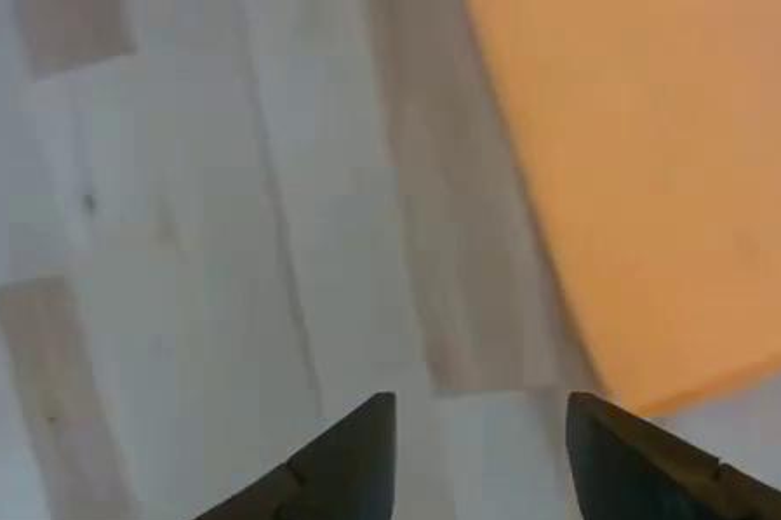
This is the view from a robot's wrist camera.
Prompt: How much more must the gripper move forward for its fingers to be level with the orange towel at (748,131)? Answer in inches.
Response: About 3.7 in.

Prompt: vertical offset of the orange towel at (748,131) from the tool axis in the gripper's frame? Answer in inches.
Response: It's 1.9 in up in the gripper's frame.

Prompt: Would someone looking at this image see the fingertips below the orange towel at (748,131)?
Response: Yes.

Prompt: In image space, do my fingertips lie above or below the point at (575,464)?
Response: The fingertips appear above the point at (575,464) in the image.

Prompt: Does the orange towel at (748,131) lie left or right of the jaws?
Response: Easy: right.

